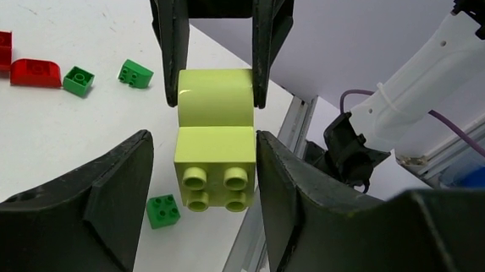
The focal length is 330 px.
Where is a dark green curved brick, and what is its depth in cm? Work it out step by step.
Position in the image: (135, 75)
Edges: (121, 68), (149, 82)
Span in the image = √((149 − 121)² + (82 − 68)²) = 31 px
Actual span ≈ 4.9 cm
Depth = focal length × actual span ÷ span in the image = 330 × 4.9 ÷ 31 = 52.2 cm
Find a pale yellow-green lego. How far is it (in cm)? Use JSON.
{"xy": [215, 154], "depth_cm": 12.2}
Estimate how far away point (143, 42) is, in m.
0.638
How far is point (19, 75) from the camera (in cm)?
43.0
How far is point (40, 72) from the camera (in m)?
0.448
